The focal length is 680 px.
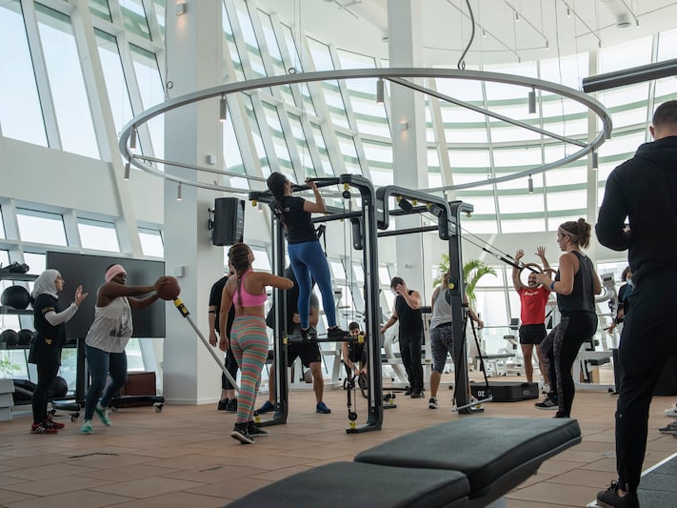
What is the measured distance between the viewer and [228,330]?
7420mm

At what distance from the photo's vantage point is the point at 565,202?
1909cm

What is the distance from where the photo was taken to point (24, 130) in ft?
33.0

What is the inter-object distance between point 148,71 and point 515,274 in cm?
902

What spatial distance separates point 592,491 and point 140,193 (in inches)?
371

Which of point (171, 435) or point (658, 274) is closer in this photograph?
point (658, 274)

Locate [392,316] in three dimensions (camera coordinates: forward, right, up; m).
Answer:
(8.78, 0.70, -0.82)

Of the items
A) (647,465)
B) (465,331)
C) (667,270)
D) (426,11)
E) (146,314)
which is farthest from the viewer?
(426,11)

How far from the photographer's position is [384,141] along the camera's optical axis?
19.3 meters

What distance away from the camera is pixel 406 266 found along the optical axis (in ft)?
41.2

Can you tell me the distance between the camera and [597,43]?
17012 millimetres

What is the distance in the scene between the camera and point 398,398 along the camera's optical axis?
28.5 feet

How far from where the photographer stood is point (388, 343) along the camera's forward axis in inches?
434

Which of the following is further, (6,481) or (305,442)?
(305,442)

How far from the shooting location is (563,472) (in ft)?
11.5

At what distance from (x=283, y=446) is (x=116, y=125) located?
338 inches

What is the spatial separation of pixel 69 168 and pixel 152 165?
5.09 ft

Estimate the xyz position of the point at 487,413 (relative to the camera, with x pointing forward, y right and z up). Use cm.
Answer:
(652, 144, -153)

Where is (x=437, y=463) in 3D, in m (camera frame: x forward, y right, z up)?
(1.68, 0.25, -0.52)

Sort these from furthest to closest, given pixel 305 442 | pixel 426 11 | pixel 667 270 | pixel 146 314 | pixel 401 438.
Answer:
pixel 426 11, pixel 146 314, pixel 305 442, pixel 667 270, pixel 401 438

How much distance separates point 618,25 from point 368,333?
1300 centimetres

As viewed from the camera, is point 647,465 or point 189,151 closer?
point 647,465

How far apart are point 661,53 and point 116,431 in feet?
56.6
